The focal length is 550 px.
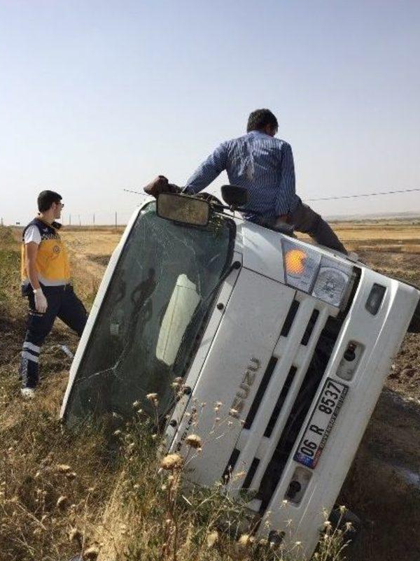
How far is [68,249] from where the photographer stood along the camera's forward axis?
94.5ft

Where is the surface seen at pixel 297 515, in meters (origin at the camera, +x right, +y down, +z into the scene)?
(0.50, 1.34, 3.11)

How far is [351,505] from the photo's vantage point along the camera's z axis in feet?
14.1

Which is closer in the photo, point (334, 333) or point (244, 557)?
point (244, 557)

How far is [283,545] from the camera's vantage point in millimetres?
3066

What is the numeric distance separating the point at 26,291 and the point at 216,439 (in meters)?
2.90

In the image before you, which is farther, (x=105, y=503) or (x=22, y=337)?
(x=22, y=337)

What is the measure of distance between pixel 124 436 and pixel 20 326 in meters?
4.81

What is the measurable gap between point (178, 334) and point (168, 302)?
23cm

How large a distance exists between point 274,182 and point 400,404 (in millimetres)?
3178

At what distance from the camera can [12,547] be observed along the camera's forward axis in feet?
9.19

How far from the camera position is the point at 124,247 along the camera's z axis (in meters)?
3.66

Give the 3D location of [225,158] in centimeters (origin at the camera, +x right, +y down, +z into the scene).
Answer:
(13, -98, 441)

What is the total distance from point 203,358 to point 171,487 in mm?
1206

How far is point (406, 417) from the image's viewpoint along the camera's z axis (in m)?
5.67

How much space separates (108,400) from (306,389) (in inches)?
50.0

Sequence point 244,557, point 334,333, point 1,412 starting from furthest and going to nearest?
point 1,412, point 334,333, point 244,557

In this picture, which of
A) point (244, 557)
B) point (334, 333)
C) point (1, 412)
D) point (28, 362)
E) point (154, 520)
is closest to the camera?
point (244, 557)

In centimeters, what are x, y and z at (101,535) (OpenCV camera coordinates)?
(-55, 130, 276)

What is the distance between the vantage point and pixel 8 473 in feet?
10.6

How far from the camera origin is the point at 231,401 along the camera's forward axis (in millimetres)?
3177

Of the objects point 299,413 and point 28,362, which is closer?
point 299,413

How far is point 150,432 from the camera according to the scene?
330 centimetres
